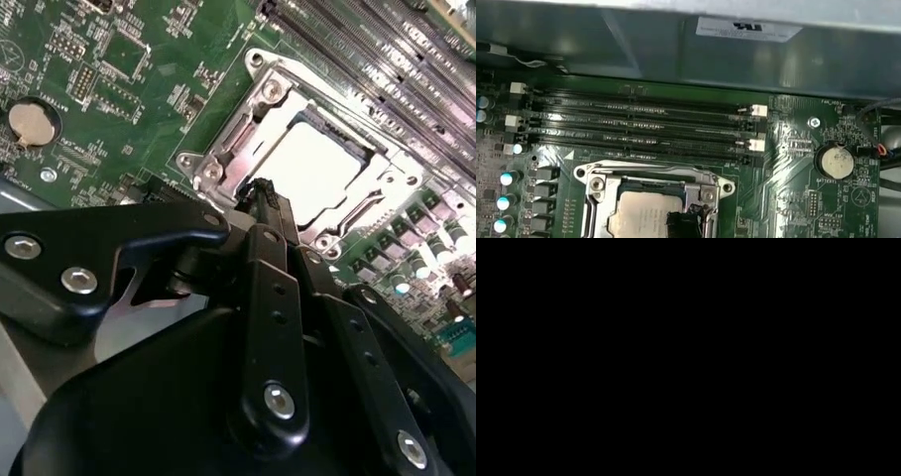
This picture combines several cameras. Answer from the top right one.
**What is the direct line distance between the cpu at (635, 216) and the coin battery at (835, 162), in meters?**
0.129 meters.

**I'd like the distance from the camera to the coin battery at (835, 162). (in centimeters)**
19.6 centimeters.

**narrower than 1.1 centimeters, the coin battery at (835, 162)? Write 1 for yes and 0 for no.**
0

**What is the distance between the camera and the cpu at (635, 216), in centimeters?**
19.4 centimeters.

